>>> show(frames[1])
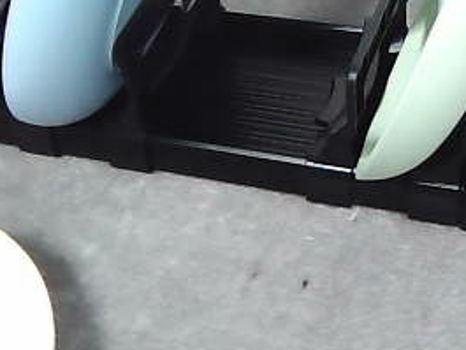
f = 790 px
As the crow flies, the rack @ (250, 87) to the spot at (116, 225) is 11 centimetres.
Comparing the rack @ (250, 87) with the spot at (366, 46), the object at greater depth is the rack @ (250, 87).
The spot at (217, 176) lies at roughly 41 centimetres from the camera.
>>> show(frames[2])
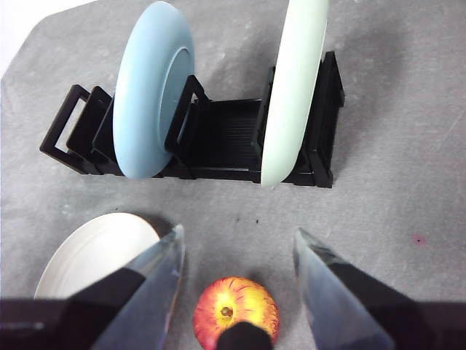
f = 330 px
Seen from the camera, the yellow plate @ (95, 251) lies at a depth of 44 centimetres.
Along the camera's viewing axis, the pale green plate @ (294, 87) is 22 centimetres out.
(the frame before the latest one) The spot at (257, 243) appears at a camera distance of 38 centimetres.
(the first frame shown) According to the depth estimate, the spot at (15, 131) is 44 centimetres from the camera.
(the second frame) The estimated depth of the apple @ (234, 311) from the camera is 28 centimetres.
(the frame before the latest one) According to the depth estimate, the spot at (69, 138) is 43 centimetres from the camera.
